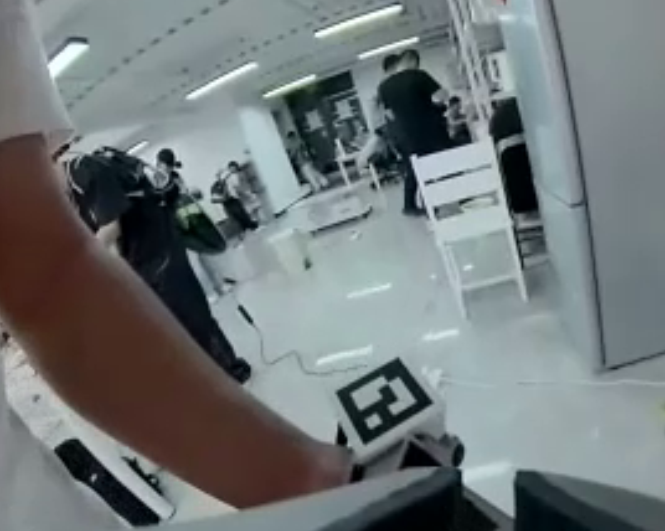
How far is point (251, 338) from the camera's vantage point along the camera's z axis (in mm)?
2872

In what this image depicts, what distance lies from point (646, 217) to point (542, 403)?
0.759 meters

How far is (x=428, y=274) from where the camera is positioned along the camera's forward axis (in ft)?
8.487

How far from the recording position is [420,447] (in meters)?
0.204

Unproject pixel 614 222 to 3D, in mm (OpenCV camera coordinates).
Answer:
(799, -142, 879)

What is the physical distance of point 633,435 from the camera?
32.57 inches

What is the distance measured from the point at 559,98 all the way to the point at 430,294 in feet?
5.350

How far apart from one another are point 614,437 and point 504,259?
1.477 metres

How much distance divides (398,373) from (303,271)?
3.591 m

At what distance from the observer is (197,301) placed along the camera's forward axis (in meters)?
2.277

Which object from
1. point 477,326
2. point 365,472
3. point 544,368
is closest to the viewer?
point 365,472

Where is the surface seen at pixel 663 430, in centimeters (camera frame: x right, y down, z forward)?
(96.2, 52.3, 77.5)

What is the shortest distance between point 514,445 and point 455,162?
1.218 m

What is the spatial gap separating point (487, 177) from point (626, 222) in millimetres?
799

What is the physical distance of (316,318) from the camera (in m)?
2.692

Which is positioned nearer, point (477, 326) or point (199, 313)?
point (477, 326)

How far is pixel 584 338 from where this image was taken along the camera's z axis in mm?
1126

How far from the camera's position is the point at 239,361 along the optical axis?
7.848 ft

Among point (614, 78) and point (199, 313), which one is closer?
point (614, 78)

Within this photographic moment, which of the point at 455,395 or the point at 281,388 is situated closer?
the point at 455,395

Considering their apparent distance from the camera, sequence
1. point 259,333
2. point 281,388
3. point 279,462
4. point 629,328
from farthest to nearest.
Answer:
point 259,333 → point 281,388 → point 629,328 → point 279,462

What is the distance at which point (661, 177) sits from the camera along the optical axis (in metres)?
0.785

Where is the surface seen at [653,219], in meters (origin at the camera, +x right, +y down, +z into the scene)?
(0.931, -0.156, 0.837)
